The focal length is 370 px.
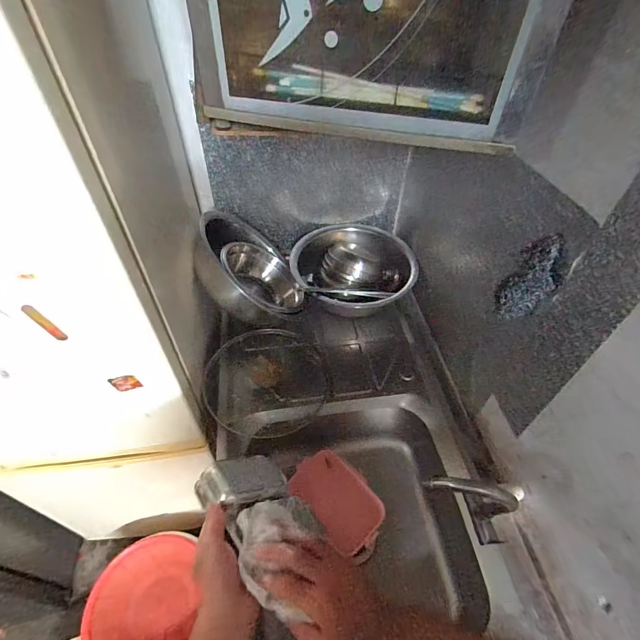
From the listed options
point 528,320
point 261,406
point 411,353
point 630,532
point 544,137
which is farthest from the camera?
point 411,353

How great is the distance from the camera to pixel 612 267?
0.43 m

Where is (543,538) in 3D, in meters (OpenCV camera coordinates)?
(0.363, 0.355, 0.606)

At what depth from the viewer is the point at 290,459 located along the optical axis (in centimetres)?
82.4

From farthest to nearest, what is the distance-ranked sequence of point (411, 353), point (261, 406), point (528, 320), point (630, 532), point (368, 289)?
point (368, 289)
point (411, 353)
point (261, 406)
point (528, 320)
point (630, 532)

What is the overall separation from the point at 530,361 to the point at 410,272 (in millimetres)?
485

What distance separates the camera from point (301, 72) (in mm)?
504

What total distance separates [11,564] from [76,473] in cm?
43.7

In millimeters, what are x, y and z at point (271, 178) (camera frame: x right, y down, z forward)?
(-130, -379, 998)

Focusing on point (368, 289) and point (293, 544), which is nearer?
point (293, 544)

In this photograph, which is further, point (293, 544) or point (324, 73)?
point (324, 73)

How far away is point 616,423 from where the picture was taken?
0.45 meters

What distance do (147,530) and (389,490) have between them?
2.981 feet

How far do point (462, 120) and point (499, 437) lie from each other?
21.64 inches

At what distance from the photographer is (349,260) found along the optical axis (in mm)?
1022

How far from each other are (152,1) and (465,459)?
1.07 m

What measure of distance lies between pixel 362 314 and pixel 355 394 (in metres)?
0.23

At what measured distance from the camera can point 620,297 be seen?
42.6 centimetres

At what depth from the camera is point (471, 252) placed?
75.1 cm

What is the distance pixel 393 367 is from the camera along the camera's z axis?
0.93 meters

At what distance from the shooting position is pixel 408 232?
1089mm

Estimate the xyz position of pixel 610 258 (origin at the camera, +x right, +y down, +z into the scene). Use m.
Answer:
(0.339, -0.071, 0.435)

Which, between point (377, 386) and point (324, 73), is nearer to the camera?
point (324, 73)
